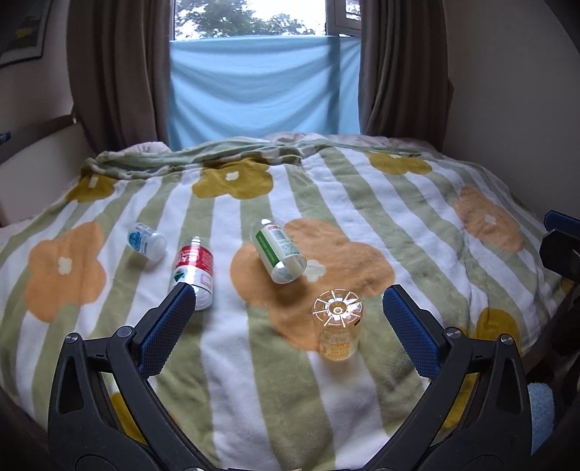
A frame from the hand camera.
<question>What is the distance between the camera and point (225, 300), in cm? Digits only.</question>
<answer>32.8</answer>
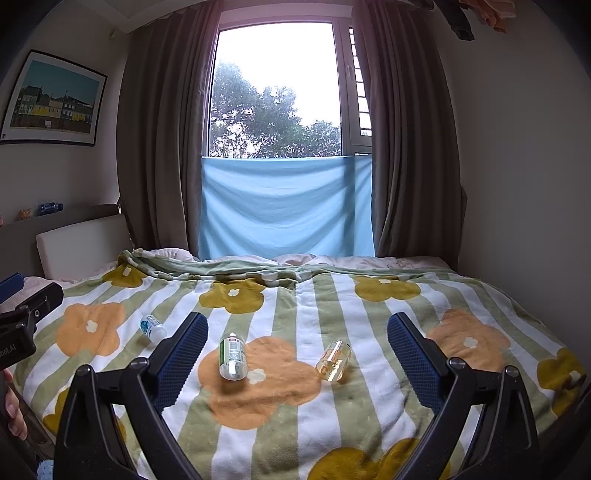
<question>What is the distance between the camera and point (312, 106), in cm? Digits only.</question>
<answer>122.1</answer>
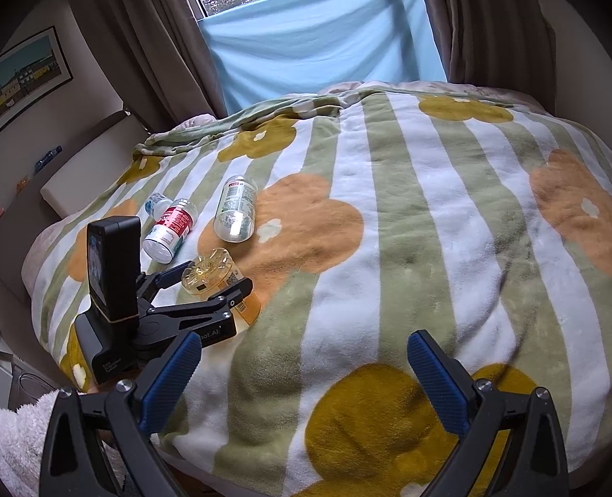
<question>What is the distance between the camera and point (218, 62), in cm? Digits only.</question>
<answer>94.0</answer>
